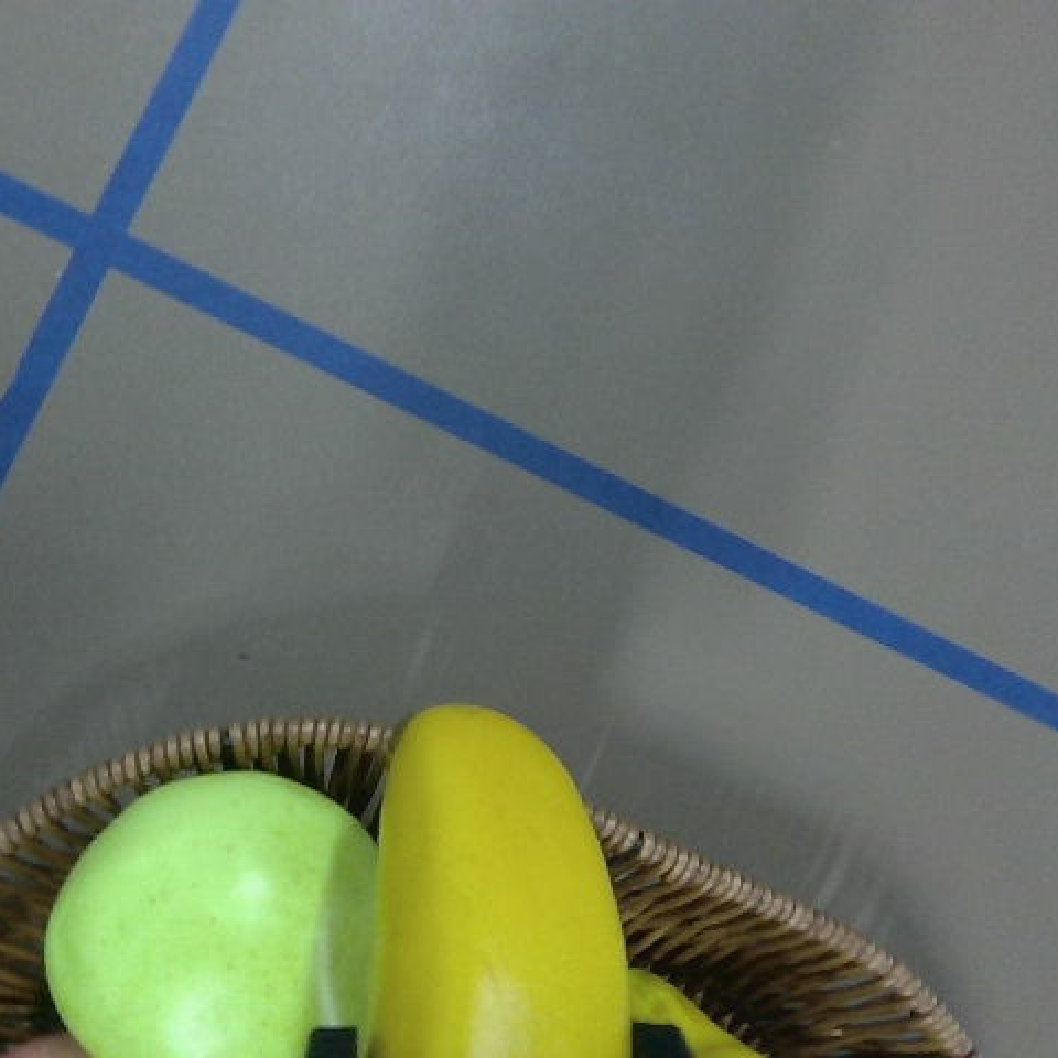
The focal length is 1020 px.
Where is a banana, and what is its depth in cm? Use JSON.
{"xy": [499, 935], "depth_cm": 14.2}
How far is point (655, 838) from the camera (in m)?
0.249
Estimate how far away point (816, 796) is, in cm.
30.1
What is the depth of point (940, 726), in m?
0.307
